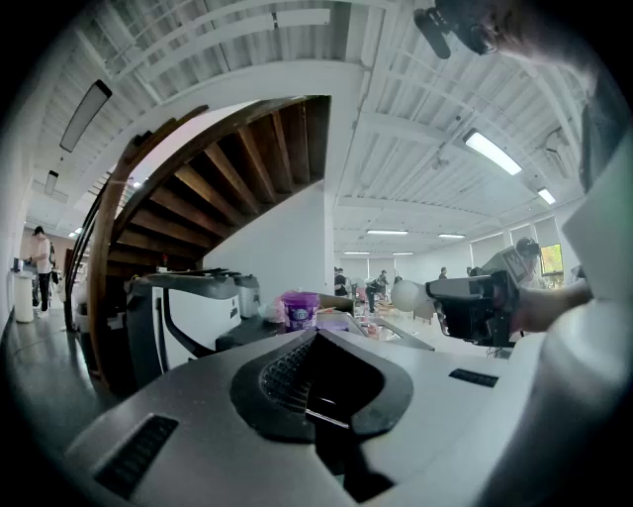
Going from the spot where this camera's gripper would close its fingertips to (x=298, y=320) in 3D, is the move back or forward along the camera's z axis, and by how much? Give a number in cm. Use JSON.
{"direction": "forward", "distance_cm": 48.3}

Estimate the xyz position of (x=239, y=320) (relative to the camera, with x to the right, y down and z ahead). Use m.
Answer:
(-0.550, 0.479, 0.991)

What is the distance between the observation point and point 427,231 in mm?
3975

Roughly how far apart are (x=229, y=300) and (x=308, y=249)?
1.299 metres

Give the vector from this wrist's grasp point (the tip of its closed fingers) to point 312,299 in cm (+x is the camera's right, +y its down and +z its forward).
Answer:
(-1.8, 13.6, 51.7)

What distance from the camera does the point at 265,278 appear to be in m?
1.901

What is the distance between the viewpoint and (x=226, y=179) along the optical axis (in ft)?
3.758

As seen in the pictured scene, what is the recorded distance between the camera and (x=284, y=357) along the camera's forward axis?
7.2 cm

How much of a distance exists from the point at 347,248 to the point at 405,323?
2814 mm

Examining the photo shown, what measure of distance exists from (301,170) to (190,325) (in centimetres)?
188.0

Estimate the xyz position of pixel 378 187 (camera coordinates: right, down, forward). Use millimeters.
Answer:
(1120, -1191, 2380)

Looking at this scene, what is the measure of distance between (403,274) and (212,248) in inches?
211.34

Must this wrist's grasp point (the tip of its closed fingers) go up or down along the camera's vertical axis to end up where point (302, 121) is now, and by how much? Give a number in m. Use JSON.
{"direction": "up", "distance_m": 1.224}

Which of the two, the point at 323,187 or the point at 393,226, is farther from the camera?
the point at 393,226

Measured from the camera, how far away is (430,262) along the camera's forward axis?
4425 mm

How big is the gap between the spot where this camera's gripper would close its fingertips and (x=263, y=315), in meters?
0.734

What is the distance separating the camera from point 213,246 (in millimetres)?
1881

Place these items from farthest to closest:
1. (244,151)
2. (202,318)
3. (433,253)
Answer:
(433,253) > (244,151) > (202,318)

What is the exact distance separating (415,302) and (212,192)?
5.489 ft

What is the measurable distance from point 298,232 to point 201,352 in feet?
5.523

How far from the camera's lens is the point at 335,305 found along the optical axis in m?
1.507

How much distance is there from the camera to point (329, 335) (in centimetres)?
9.7

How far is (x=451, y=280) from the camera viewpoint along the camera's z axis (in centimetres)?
17.0

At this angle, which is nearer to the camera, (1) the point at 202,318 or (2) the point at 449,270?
(1) the point at 202,318

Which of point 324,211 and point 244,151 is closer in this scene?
point 244,151

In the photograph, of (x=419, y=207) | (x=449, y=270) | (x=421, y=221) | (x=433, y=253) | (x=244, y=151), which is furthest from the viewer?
(x=433, y=253)

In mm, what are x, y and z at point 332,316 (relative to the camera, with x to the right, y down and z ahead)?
(113, 375, 880)
